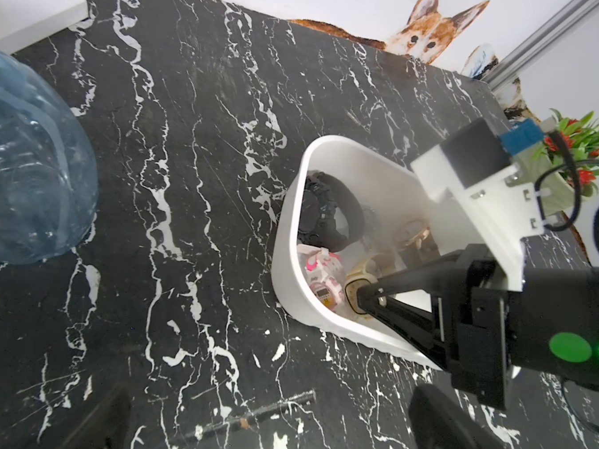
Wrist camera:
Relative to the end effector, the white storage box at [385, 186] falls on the right.
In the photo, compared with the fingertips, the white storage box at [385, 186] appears higher.
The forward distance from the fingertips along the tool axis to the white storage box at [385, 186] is 0.234m.
